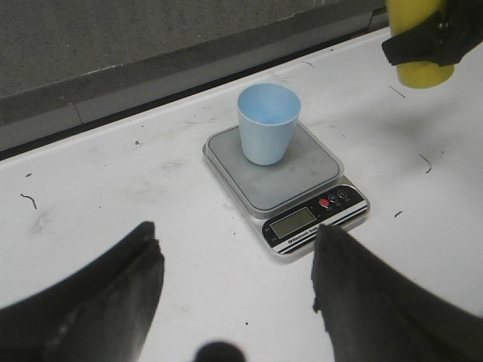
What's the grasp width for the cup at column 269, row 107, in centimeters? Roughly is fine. approx. 6 centimeters
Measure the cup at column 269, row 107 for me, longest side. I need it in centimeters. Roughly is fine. approx. 10 centimeters
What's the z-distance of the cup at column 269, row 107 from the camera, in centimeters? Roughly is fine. approx. 46 centimeters
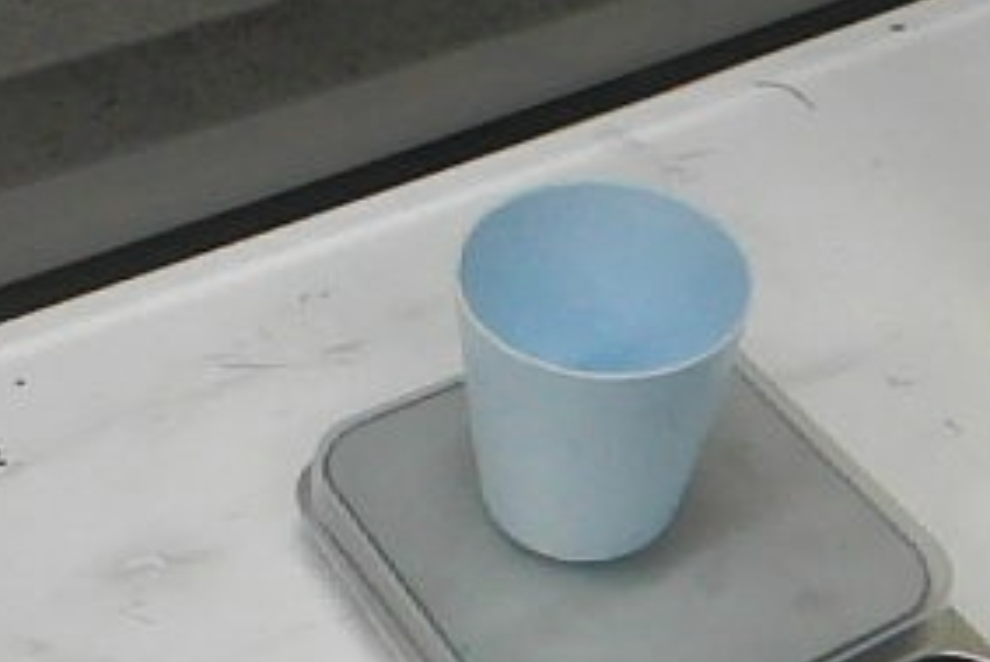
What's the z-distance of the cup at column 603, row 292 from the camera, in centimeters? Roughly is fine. approx. 46 centimeters
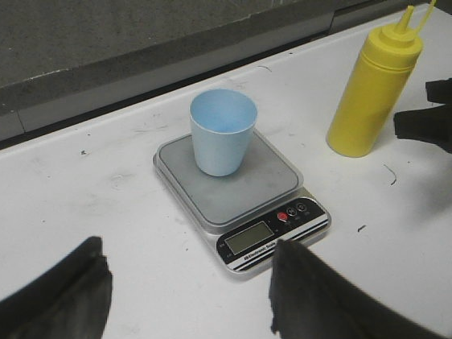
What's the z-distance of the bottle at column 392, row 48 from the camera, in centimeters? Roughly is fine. approx. 44 centimeters
